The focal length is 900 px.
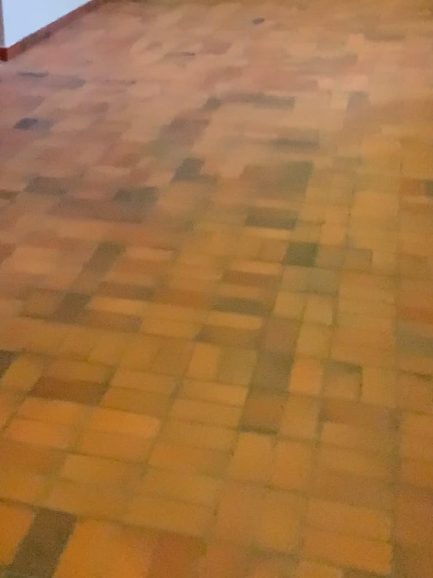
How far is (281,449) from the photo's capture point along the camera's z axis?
2415mm

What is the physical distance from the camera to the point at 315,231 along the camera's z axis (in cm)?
362

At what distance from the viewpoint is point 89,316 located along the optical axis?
9.79ft

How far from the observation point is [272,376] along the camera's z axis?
2.71 metres

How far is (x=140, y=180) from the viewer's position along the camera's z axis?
4.05m

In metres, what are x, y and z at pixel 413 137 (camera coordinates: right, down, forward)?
(1.01, -0.78, 4.67)

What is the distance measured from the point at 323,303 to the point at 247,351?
16.0 inches

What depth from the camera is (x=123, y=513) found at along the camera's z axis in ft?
7.17

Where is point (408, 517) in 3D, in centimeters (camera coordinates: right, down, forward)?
(45, 53, 221)

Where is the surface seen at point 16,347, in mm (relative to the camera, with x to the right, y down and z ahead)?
(-621, 179, 2804)

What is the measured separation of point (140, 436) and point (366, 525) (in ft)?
2.05

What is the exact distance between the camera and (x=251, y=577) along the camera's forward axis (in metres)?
2.03

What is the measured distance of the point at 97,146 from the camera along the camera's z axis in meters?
4.43

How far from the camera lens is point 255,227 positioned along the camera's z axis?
3638 mm
